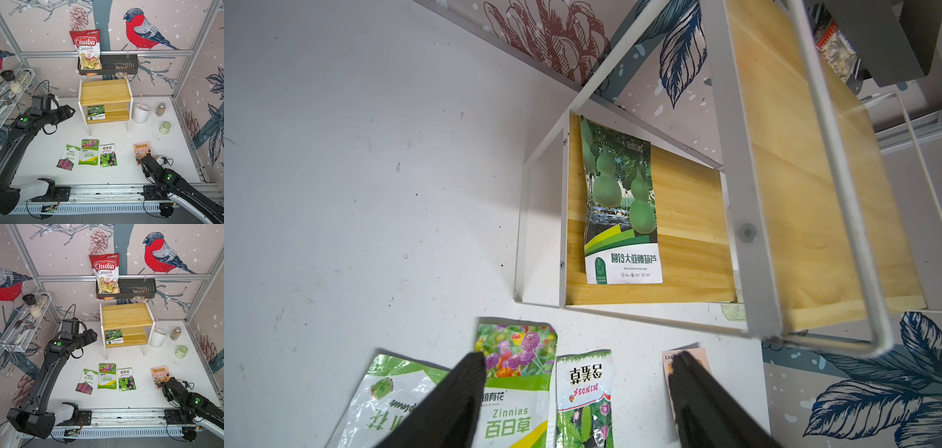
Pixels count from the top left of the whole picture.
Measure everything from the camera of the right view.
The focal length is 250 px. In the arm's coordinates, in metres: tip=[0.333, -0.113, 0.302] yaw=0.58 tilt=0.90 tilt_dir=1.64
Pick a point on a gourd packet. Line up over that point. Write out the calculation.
Gourd packet: at (620, 209)
Going straight down, the gripper lands at: (464, 316)
Error right in the image ≈ 0.130 m
Error up in the image ≈ 0.113 m
Image right, in the arm's axes = (cos(yaw), sin(yaw)) = (cos(0.58), sin(0.58)) = (0.836, 0.548)
Image up, in the arm's axes = (-sin(yaw), cos(yaw)) = (-0.548, 0.836)
Move = error right * image right + error up * image up = 0.130 * (0.836, 0.548) + 0.113 * (-0.548, 0.836) = (0.047, 0.166) m
New position = tip + move = (0.333, -0.113) + (0.047, 0.166) = (0.380, 0.053) m
Length of the move = sqrt(0.047^2 + 0.166^2) = 0.173 m
Lined up before moving (within 0.02 m)? 0.173 >= 0.02, so no
